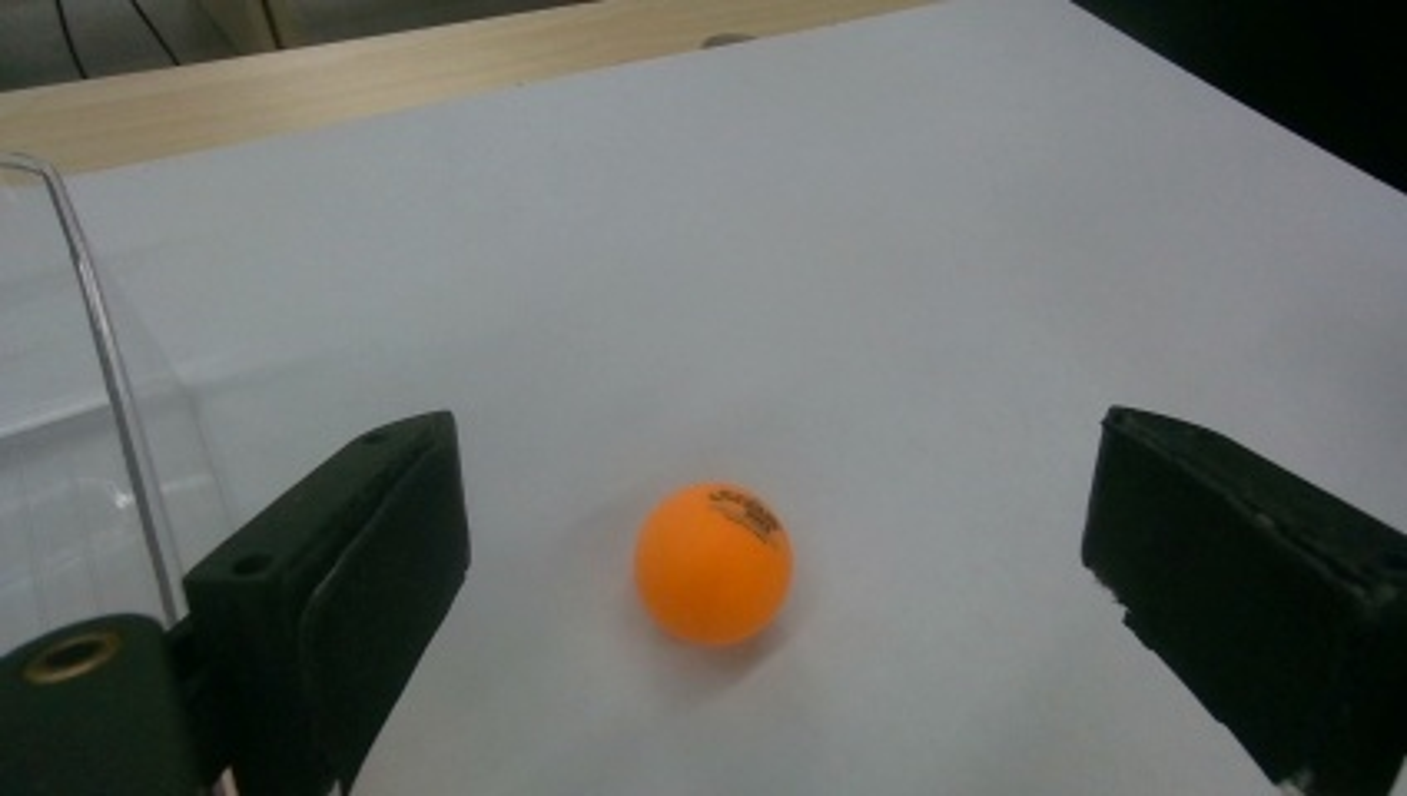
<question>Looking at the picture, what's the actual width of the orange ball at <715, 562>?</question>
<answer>1.5 inches</answer>
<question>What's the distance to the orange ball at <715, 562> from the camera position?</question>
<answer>6.6 inches</answer>
